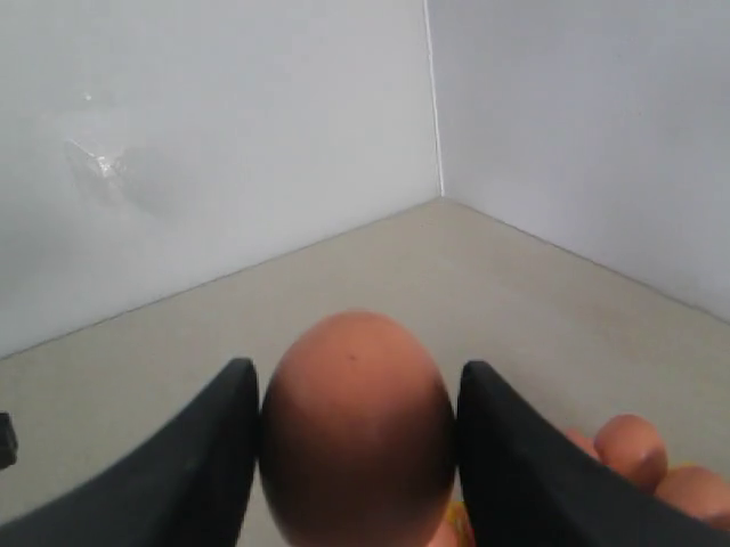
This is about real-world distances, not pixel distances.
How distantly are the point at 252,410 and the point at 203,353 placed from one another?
540 millimetres

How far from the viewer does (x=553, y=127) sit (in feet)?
2.12

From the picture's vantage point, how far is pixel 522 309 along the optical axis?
607mm

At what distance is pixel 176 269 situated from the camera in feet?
2.42

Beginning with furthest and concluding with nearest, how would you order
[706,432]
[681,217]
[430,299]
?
[430,299] → [681,217] → [706,432]

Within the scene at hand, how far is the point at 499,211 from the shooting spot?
79.3cm

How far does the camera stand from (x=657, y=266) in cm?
58.6

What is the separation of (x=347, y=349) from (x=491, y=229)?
707 mm

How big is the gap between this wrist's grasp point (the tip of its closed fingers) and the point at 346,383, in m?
0.01

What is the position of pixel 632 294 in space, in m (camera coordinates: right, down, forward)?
(0.287, 0.048, 0.603)

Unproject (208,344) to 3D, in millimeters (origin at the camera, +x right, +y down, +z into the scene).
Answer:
(-175, 108, 636)

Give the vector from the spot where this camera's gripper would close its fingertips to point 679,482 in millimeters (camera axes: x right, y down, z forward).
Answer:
(176, 98, 194)

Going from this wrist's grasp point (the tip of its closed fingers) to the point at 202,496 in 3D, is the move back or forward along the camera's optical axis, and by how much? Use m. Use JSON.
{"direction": "back", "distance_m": 0.039}

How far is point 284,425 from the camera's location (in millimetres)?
108

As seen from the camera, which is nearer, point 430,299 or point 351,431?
point 351,431

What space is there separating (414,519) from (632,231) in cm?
57.0

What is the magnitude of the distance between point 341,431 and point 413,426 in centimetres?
1.4

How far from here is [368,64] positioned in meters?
0.76

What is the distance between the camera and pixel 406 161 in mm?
851

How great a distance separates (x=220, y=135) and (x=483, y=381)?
0.65 m

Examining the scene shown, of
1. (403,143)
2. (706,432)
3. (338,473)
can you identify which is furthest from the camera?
(403,143)

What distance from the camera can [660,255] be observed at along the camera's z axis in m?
0.58

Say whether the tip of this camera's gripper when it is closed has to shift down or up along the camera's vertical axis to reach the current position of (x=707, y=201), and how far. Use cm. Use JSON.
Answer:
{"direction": "up", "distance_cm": 7.5}

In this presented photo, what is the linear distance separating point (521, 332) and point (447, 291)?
0.379 feet

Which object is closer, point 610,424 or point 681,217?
point 610,424

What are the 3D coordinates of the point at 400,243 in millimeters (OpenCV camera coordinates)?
(54, -8, 796)

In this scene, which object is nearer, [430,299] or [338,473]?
[338,473]
